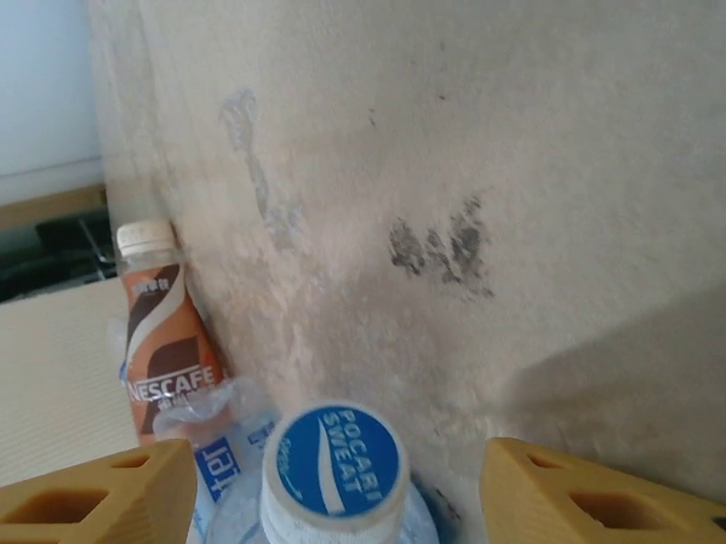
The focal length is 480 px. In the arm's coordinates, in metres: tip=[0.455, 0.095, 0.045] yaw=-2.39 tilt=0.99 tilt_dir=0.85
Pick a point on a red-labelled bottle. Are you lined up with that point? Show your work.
Red-labelled bottle: pixel (172, 358)
Going straight down, the gripper lands at: (338, 460)
Error right in the picture ≈ -0.176 m
Error up in the picture ≈ -0.098 m, ignoring height (the point only appears above the landing spot because of the viewpoint)
Picture right, in the arm's axes = (cos(yaw), sin(yaw)) = (cos(-2.39), sin(-2.39)) = (-0.731, -0.683)
Picture up, in the arm's axes = (-sin(yaw), cos(yaw)) = (0.683, -0.731)
Move = error right × picture right + error up × picture up = -0.176 × (-0.731, -0.683) + (-0.098) × (0.683, -0.731) = (0.062, 0.192) m
New position = tip + move = (0.455, 0.095) + (0.062, 0.192) = (0.517, 0.287) m
Distance to move = √(0.062² + 0.192²) = 0.202 m
Lined up (within 0.02 m)? 0.202 ≥ 0.02, so no
